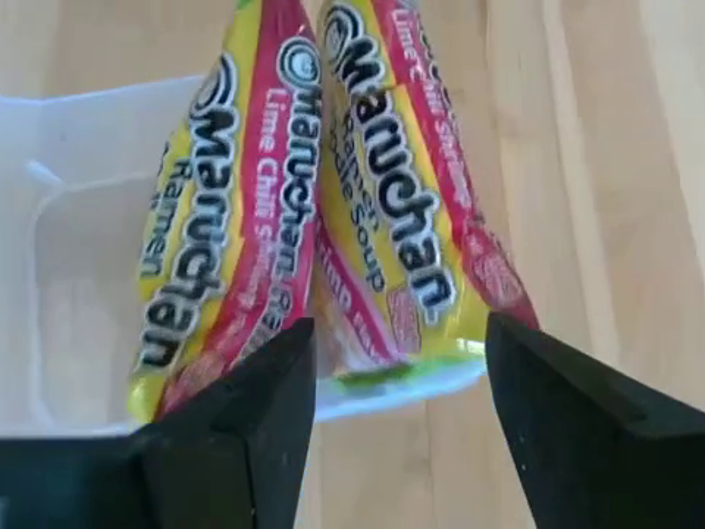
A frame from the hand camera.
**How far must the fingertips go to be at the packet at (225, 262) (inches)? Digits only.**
1.9

